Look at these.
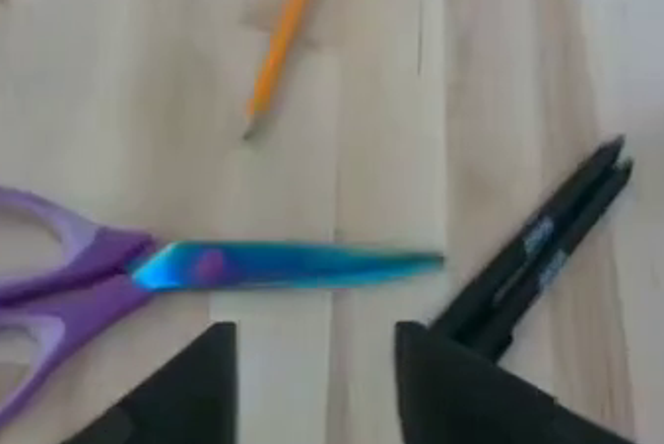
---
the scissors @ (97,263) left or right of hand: left
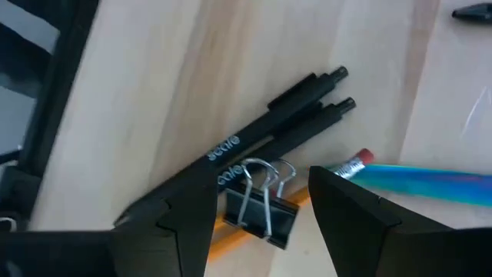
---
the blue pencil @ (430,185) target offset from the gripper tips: right 0.08 m, then down 0.01 m, then forward 0.00 m
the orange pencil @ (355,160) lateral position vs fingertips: right 0.04 m
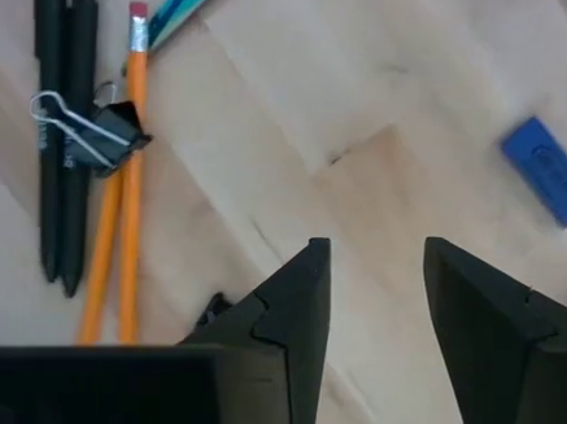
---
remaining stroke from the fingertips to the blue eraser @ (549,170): 0.08 m
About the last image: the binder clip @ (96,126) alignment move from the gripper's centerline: left 0.11 m, then up 0.02 m
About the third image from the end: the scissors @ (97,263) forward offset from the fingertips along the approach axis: 0.11 m
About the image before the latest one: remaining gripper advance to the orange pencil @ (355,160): 0.01 m
